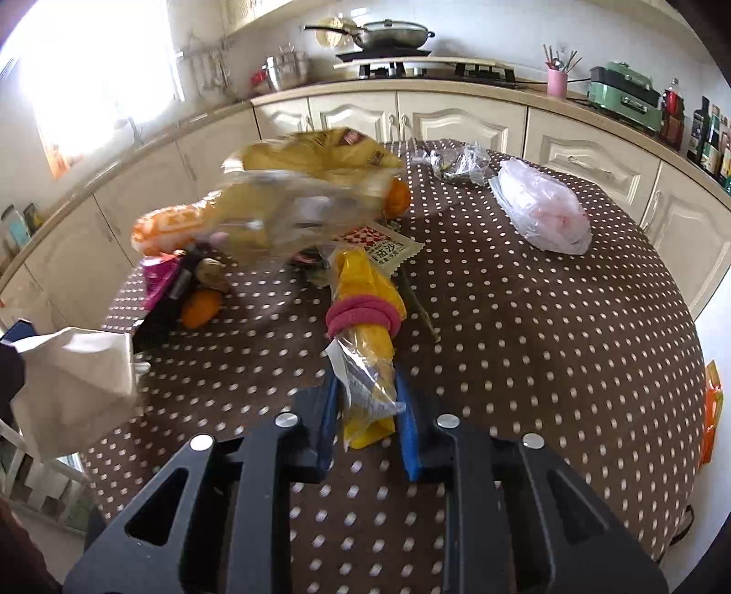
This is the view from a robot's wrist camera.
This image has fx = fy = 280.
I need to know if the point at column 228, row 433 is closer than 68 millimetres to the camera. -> no
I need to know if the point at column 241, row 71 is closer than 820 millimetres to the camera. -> no
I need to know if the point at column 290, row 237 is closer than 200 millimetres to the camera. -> yes
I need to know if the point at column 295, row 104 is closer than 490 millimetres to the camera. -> no
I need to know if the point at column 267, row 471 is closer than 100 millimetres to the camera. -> yes
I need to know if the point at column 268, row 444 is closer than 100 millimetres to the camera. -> yes
